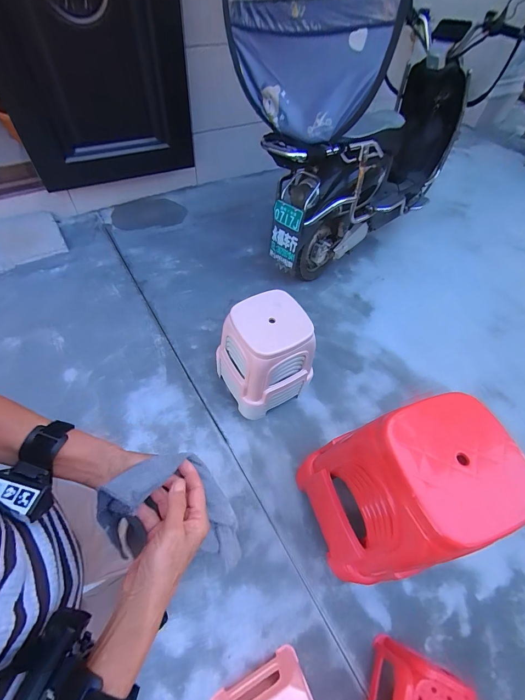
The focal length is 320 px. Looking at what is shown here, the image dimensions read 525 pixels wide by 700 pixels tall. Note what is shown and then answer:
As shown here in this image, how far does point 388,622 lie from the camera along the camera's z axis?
3.268ft

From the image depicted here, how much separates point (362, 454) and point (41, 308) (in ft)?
5.291

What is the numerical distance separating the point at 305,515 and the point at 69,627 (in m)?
0.985

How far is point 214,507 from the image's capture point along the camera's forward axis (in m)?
0.384

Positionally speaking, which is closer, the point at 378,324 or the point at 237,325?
the point at 237,325

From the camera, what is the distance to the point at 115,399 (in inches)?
52.14

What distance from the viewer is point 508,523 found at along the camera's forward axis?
23.89 inches

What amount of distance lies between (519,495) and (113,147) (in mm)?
2134

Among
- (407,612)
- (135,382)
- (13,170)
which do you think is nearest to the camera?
(407,612)

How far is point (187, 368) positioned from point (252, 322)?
18.31 inches

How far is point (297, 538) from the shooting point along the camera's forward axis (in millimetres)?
1102

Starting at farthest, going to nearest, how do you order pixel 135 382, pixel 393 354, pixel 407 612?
1. pixel 393 354
2. pixel 135 382
3. pixel 407 612

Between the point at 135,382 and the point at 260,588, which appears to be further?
the point at 135,382

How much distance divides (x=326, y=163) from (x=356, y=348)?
817 mm

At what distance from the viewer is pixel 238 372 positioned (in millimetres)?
1194

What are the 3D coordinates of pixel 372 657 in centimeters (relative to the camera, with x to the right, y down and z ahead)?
(33.1, 92.5, 94.6)

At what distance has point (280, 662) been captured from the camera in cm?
87.5

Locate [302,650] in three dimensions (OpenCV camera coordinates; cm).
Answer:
(12.0, 89.5, 94.0)

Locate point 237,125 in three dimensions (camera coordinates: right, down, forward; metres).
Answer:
(-0.150, -1.349, 1.931)

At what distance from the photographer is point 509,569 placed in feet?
3.672

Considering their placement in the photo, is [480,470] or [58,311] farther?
[58,311]

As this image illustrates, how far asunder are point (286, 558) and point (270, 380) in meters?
0.597

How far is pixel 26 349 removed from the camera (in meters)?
1.432
